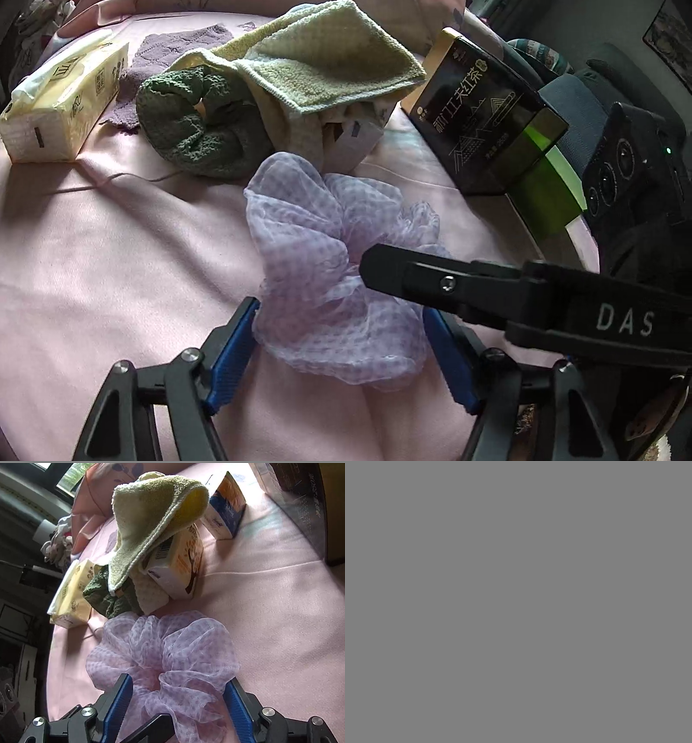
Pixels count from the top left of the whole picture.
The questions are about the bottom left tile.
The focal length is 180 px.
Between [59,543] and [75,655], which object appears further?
[59,543]

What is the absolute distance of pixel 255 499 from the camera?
0.605 feet

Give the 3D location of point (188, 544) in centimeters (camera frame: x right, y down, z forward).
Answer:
(1.4, -5.3, 15.8)

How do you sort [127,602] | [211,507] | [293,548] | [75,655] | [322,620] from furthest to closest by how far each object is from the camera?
[75,655]
[127,602]
[211,507]
[293,548]
[322,620]

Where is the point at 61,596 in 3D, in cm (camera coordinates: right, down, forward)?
(-20.5, -1.9, 28.7)

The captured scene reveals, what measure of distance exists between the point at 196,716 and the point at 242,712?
3.1 cm

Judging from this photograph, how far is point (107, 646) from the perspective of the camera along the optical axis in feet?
0.470

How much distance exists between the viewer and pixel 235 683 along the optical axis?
9.3cm

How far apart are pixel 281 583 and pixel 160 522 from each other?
0.106 m

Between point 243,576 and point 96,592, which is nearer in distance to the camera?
point 243,576

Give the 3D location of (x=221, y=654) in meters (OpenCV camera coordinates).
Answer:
(0.030, 0.031, 0.102)

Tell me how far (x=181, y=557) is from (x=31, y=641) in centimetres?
240.8

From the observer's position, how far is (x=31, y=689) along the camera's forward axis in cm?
135.9

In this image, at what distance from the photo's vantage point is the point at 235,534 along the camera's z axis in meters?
0.175

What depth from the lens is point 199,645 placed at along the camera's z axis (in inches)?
4.09

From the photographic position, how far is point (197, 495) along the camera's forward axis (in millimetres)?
130

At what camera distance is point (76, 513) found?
55.5 cm

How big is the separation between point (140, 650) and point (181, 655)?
0.100 ft

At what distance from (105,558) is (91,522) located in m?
0.303

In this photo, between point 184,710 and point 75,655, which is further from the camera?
point 75,655

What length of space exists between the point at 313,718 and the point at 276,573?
11.2 centimetres

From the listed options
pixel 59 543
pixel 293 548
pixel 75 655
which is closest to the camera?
pixel 293 548

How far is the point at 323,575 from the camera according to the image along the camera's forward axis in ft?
0.331
